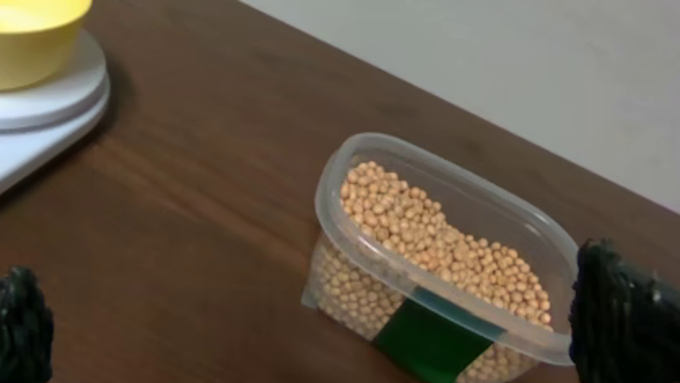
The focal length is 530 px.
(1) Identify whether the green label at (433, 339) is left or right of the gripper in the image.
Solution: right
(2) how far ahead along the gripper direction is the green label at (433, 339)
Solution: 12.4 cm
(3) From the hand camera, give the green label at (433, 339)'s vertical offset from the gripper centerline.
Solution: down: 13.6 cm
